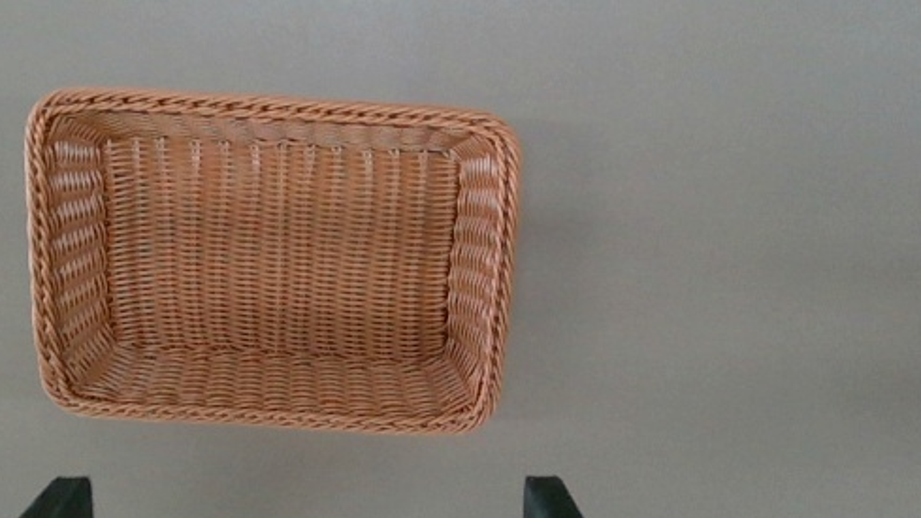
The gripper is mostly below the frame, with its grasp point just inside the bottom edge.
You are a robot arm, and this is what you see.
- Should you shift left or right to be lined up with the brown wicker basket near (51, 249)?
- left
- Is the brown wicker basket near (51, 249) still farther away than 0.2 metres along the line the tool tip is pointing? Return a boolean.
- true
